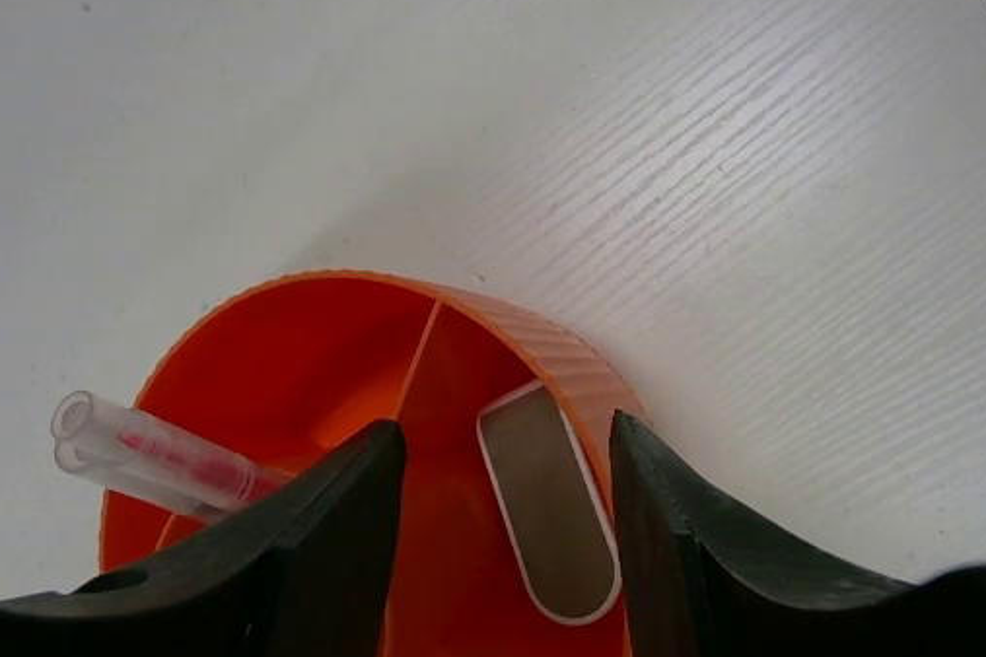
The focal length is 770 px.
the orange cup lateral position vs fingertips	left 8 cm
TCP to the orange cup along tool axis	5 cm
